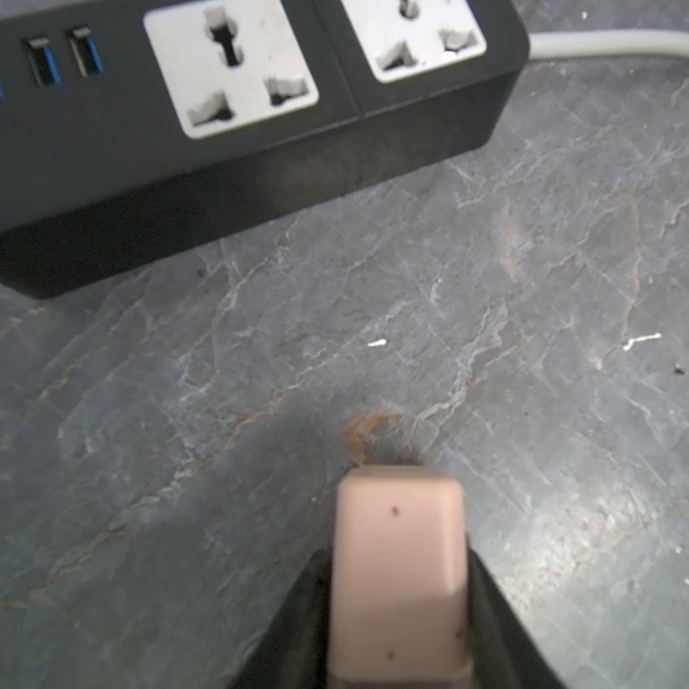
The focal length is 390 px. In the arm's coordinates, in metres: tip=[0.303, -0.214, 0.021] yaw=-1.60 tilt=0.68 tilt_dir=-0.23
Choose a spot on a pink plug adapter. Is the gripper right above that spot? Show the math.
Pink plug adapter: pixel (398, 537)
Going straight down, the gripper lands at: (392, 566)
Offset right in the image ≈ -0.002 m
Offset up in the image ≈ 0.012 m
Image right, in the arm's axes = (cos(yaw), sin(yaw)) = (cos(-1.60), sin(-1.60)) = (-0.029, -1.000)
Image up, in the arm's axes = (-sin(yaw), cos(yaw)) = (1.000, -0.029)
Move = offset right · image right + offset up · image up = -0.002 · (-0.029, -1.000) + 0.012 · (1.000, -0.029) = (0.012, 0.002) m
Target = tip + move = (0.303, -0.214) + (0.012, 0.002) = (0.315, -0.212) m
Length of the move = √(0.012² + 0.002²) = 0.012 m
Lined up (within 0.02 m)? 0.012 < 0.02, so yes
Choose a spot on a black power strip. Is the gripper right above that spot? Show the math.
Black power strip: pixel (177, 119)
Going straight down, the gripper lands at: (392, 566)
Offset right in the image ≈ -0.054 m
Offset up in the image ≈ 0.099 m
Image right, in the arm's axes = (cos(yaw), sin(yaw)) = (cos(-1.60), sin(-1.60)) = (-0.029, -1.000)
Image up, in the arm's axes = (-sin(yaw), cos(yaw)) = (1.000, -0.029)
Move = offset right · image right + offset up · image up = -0.054 · (-0.029, -1.000) + 0.099 · (1.000, -0.029) = (0.101, 0.051) m
Target = tip + move = (0.303, -0.214) + (0.101, 0.051) = (0.404, -0.163) m
Length of the move = √(0.101² + 0.051²) = 0.113 m
Lined up (within 0.02 m)? 0.113 ≥ 0.02, so no
